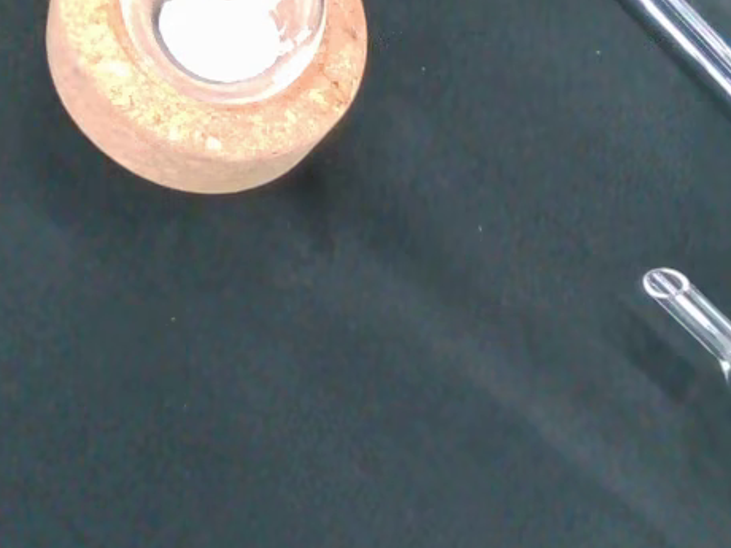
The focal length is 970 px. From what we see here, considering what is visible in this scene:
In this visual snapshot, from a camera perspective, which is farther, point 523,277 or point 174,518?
point 523,277

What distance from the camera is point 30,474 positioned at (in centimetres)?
23.0

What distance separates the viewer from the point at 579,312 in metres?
0.30

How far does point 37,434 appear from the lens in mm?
233

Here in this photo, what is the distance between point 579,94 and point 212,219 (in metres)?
0.14

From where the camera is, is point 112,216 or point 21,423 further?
point 112,216

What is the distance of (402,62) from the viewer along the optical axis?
299mm

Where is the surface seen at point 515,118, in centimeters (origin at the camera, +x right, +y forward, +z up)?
(4.8, 31.1, 5.0)

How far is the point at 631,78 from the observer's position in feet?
1.10

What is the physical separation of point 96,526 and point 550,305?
14.7 centimetres

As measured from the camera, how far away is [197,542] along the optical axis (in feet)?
0.79

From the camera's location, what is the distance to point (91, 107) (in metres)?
0.24

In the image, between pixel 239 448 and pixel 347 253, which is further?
pixel 347 253

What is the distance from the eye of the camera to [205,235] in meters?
0.26

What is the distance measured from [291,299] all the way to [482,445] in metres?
0.07

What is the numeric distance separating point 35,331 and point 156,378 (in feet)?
0.10

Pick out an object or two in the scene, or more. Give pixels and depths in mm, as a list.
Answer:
- flask (223,34): 234 mm

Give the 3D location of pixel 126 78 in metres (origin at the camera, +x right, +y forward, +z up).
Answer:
(-0.056, 0.232, 0.046)
